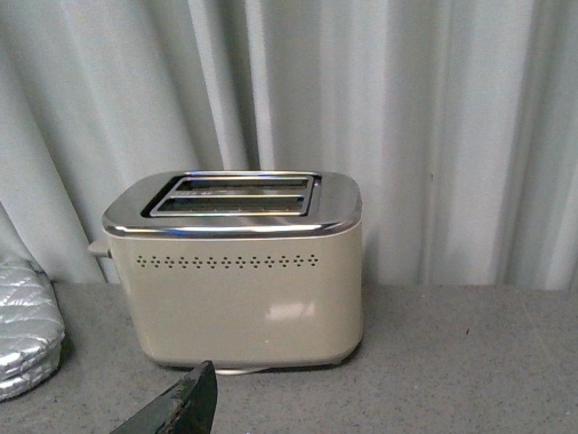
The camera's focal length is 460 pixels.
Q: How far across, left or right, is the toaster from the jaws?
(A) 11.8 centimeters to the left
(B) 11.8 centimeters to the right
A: (A)
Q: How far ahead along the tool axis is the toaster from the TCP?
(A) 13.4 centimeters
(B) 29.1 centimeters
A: (B)
